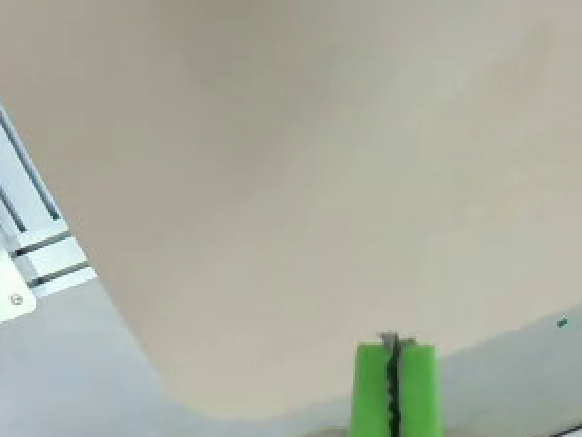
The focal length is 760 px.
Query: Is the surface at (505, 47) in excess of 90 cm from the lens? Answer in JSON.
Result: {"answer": false}
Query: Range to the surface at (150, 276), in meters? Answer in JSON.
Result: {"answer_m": 0.424}
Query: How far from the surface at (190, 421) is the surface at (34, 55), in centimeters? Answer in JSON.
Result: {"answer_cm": 156.9}
